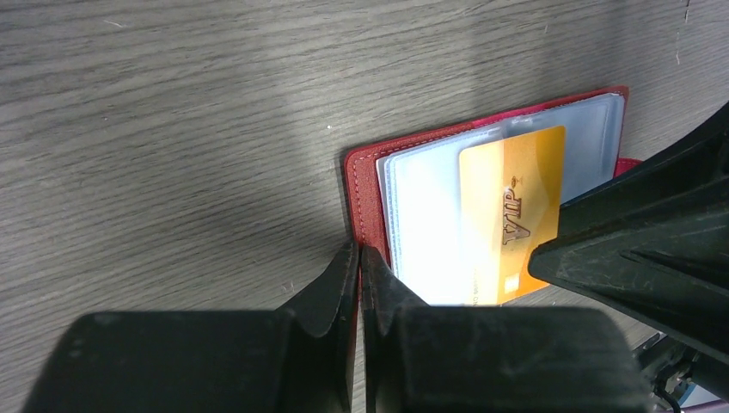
Looking down the gripper's axis, how far ahead of the tips is the card at (512,167)?
Answer: That'd be 3.5 centimeters.
Is the card at (512,167) sitting left or right of the fingertips?
Answer: Pretty sure it's right.
